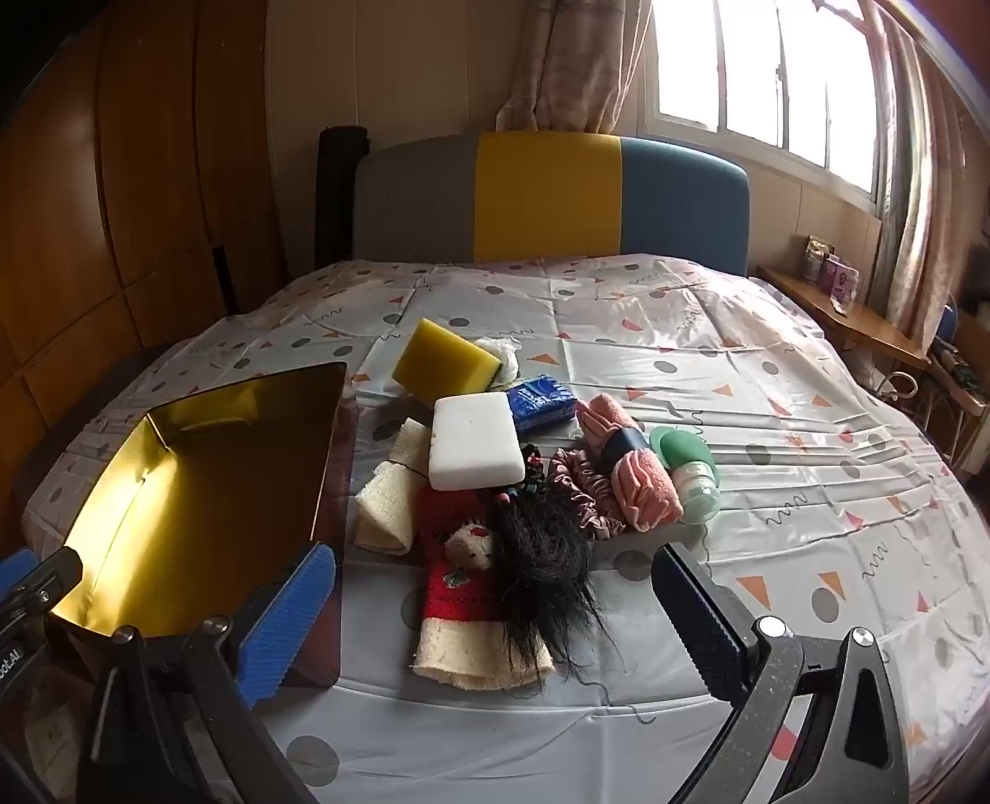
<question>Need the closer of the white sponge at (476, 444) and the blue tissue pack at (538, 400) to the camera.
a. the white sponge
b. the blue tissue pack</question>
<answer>a</answer>
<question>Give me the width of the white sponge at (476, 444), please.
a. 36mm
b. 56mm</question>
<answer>b</answer>
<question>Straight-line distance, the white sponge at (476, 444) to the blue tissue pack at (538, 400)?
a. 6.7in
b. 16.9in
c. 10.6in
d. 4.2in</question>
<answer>d</answer>
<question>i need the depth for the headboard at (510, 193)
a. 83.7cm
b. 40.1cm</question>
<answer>a</answer>
